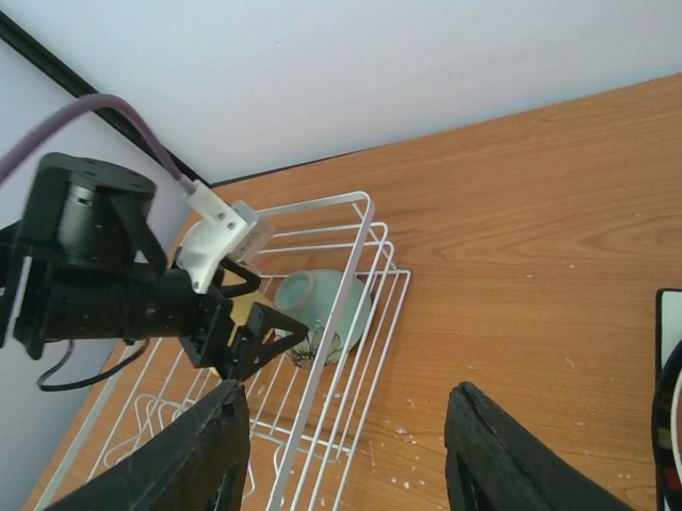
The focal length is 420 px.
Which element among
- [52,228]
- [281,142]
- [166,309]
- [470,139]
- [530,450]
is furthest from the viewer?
[281,142]

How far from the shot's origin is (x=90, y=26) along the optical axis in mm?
623

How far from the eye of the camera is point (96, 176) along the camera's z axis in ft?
0.84

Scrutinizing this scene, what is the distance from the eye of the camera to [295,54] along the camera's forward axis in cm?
54.2

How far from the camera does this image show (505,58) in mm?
451

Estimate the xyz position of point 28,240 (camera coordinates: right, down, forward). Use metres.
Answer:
(-0.189, -0.008, 0.249)

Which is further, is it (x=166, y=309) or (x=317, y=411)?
(x=317, y=411)

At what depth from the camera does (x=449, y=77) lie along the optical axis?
49.5 centimetres

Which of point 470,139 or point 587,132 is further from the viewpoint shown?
point 470,139

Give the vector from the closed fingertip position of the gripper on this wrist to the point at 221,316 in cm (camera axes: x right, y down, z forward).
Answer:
(-9.4, 1.6, 22.8)

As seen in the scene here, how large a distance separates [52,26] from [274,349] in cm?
66.8

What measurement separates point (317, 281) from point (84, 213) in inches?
9.43

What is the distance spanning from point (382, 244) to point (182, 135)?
55.1 cm

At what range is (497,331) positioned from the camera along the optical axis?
368 mm

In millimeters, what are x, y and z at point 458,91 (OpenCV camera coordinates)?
(145, -199, 509)

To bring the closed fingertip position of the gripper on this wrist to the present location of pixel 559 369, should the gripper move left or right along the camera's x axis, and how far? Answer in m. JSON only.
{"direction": "right", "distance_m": 0.169}

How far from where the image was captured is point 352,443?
1.280 feet

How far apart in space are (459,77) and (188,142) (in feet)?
1.82

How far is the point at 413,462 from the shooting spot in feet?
1.14

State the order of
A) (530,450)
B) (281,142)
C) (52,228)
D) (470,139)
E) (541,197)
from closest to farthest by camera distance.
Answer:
(530,450) < (52,228) < (541,197) < (470,139) < (281,142)

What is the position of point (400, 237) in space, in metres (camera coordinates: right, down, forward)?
(0.071, -0.019, 0.498)

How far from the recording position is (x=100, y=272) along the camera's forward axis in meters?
0.28

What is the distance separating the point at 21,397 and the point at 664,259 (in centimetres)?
92.7

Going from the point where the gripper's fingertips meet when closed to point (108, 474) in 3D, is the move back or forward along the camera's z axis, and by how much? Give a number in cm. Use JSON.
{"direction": "back", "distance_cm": 4.1}

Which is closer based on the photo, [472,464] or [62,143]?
[472,464]

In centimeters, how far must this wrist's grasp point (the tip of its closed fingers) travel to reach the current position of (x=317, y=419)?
35.8

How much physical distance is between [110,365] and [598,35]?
33.43 inches
